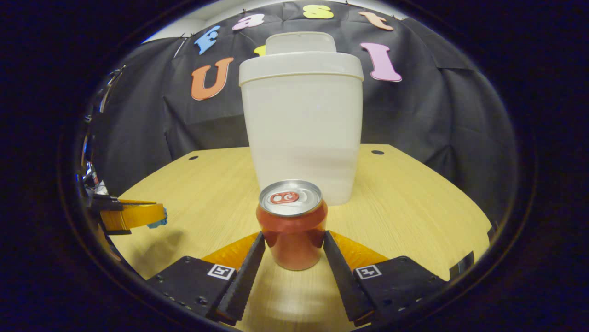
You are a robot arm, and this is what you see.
Judging by eye, the garbage bin seen at <301, 133> is 8 in from the camera.
The 3D distance between the garbage bin seen at <301, 133> and the pop can seen at <291, 226> comes to 6 in.
Seen from the camera, the spot at <280, 148> lies at a depth of 9 in.
